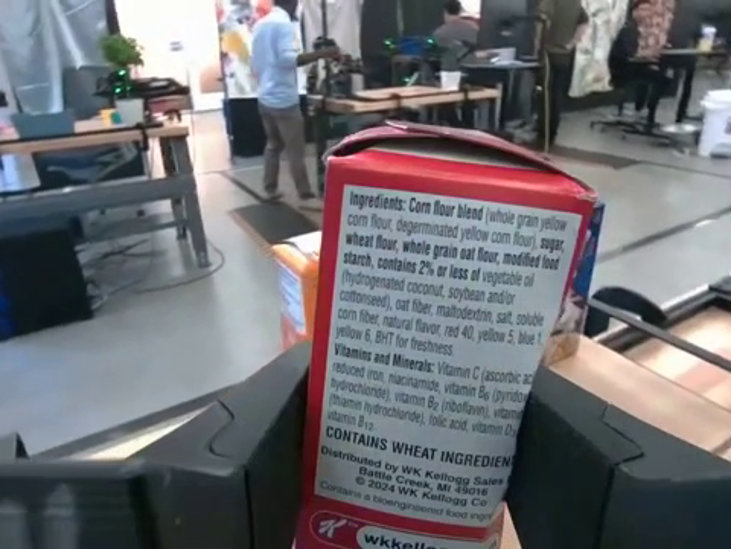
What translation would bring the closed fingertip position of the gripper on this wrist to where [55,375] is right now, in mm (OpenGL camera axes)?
(-1337, -414, -1963)

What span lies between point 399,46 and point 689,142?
11.136 feet

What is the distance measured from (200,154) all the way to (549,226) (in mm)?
5972

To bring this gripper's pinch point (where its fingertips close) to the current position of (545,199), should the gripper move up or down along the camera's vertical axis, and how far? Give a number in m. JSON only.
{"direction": "up", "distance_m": 0.031}

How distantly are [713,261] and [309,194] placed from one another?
9.494 feet

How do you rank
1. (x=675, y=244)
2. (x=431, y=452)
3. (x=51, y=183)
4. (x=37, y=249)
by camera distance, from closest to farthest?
(x=431, y=452), (x=37, y=249), (x=51, y=183), (x=675, y=244)

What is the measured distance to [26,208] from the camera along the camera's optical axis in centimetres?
237.4

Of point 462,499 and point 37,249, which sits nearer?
point 462,499

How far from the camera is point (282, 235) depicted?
3.58 m

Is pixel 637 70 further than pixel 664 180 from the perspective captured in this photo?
Yes

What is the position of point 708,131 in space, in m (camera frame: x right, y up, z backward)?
(3.459, 1.435, -4.989)

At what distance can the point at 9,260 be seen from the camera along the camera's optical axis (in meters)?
2.24

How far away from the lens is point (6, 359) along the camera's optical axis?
86.46 inches

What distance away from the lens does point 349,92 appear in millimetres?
3820

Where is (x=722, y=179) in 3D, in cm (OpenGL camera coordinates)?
(317.5, 84.7, -440.2)

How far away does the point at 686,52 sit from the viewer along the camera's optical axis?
5234 millimetres

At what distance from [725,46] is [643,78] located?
792mm

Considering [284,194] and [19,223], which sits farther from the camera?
[284,194]

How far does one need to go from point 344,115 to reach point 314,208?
82.5cm

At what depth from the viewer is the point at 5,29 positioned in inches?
109.65

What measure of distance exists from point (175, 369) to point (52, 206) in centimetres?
114.5

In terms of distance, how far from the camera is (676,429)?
30.8 cm

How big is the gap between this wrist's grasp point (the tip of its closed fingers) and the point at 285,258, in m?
0.17

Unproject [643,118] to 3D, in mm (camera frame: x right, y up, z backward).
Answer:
(3394, 1908, -6052)

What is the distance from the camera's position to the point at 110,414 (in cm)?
185.5

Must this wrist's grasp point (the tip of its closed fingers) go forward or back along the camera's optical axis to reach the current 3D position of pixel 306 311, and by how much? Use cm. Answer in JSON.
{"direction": "forward", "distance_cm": 14.7}

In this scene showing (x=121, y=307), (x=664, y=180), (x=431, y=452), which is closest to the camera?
(x=431, y=452)
